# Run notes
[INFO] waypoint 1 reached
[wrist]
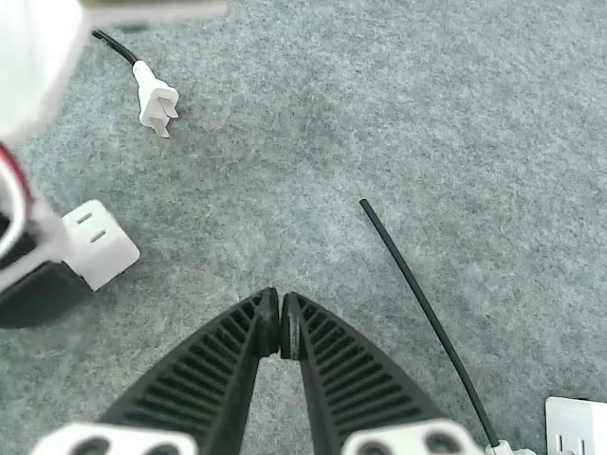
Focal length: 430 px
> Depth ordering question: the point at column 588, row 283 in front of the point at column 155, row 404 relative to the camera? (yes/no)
No
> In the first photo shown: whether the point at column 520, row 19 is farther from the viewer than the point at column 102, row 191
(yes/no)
Yes
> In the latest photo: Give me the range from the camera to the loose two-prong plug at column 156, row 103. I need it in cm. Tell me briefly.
22.2 centimeters or so.
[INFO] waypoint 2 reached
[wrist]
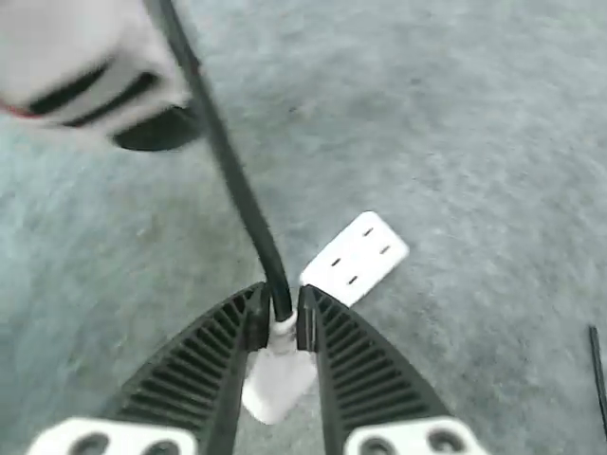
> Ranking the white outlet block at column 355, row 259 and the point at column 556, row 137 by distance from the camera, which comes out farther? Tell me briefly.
The point at column 556, row 137 is farther.
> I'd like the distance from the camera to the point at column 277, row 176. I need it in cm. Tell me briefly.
Roughly 23.8 centimeters.
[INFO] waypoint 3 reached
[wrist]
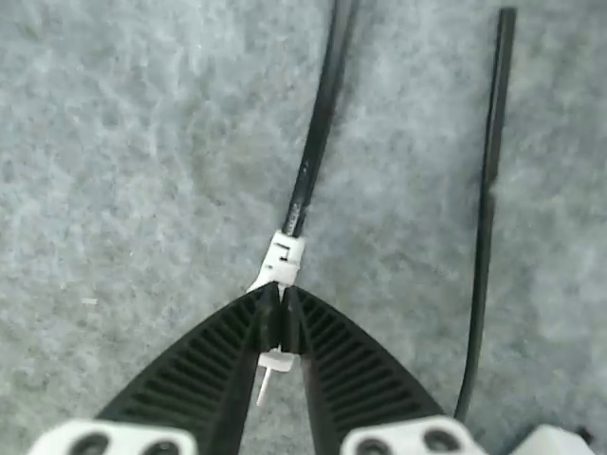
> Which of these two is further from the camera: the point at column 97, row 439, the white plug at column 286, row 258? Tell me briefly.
It's the white plug at column 286, row 258.
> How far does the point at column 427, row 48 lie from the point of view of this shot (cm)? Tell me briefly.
It's about 11.4 centimeters away.
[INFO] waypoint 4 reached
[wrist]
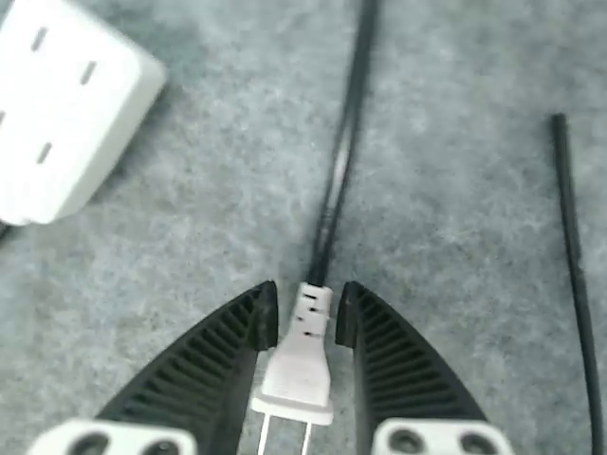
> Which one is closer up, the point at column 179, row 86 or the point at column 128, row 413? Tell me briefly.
Closer: the point at column 128, row 413
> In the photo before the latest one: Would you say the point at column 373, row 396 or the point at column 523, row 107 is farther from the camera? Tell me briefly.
The point at column 523, row 107, by depth.
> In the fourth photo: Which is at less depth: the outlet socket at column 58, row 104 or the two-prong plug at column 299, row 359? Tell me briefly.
The nearer one is the outlet socket.
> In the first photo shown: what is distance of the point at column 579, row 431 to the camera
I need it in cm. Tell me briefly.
It's roughly 19.2 centimeters from the lens.
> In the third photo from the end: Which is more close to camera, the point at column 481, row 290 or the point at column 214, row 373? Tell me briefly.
Pretty sure it's the point at column 214, row 373.
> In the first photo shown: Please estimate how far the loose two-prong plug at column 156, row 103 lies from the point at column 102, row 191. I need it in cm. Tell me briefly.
They're about 5.2 centimeters apart.
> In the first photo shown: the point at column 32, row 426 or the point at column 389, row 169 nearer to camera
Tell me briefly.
Looks like the point at column 32, row 426.
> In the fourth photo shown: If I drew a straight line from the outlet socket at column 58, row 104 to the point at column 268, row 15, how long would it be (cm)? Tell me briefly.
I get 5.9 centimeters.
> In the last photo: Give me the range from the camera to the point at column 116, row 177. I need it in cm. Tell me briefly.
Somewhere near 12.2 centimeters.
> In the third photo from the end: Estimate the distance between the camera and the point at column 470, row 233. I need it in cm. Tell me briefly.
24.1 centimeters or so.
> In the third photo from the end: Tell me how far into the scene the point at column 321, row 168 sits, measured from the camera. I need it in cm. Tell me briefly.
24.2 centimeters or so.
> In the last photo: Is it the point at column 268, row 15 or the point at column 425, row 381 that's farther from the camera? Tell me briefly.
The point at column 268, row 15 sits farther back.
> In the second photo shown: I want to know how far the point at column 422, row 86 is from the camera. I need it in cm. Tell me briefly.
Looks like 26.2 centimeters.
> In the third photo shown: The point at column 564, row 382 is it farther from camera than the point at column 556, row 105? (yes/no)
Yes
